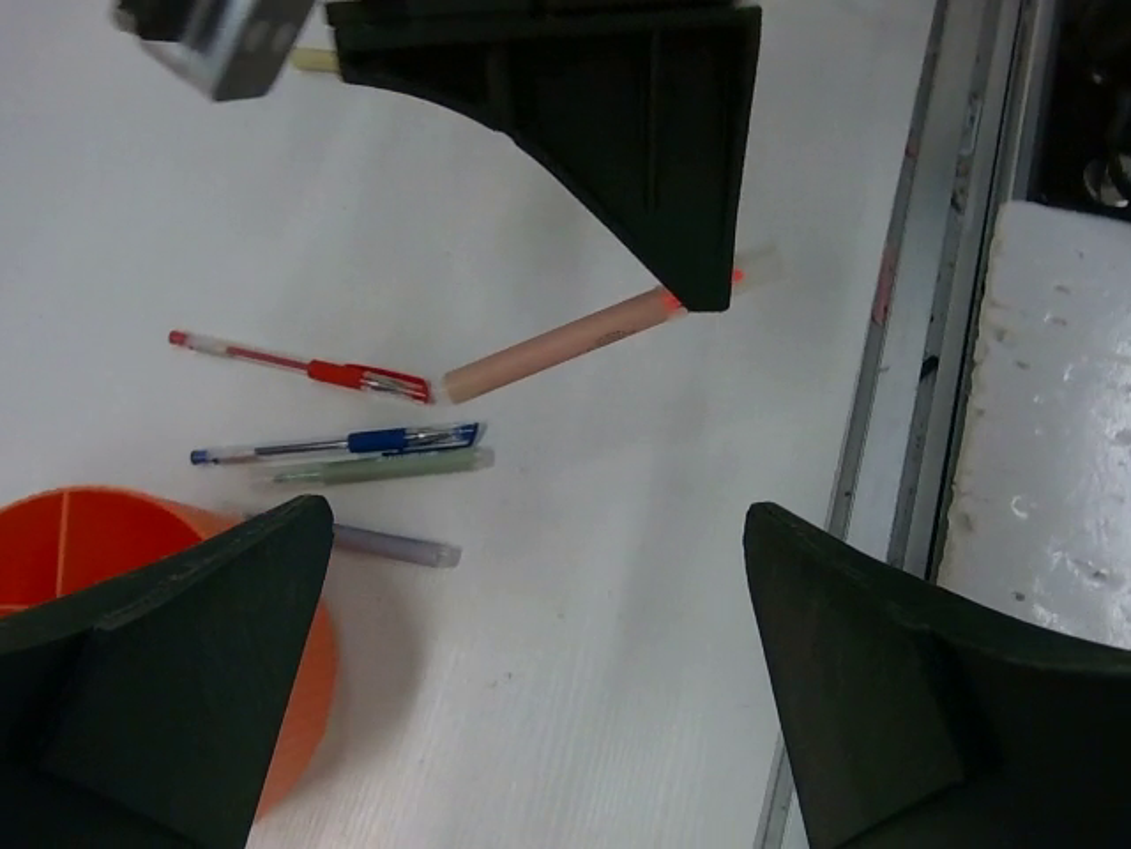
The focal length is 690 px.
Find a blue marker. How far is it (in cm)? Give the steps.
Location: (442, 437)
Opposite edges: (191, 459), (482, 434)
Apparent size = √((482 - 191)² + (459 - 434)²) = 292 px
Actual size ≈ 15.0 cm
Depth = focal length × actual size / apparent size = 690 × 15.0 / 292 = 35.4 cm
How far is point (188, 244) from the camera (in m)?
0.384
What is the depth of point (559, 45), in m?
0.167
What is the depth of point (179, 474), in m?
0.350
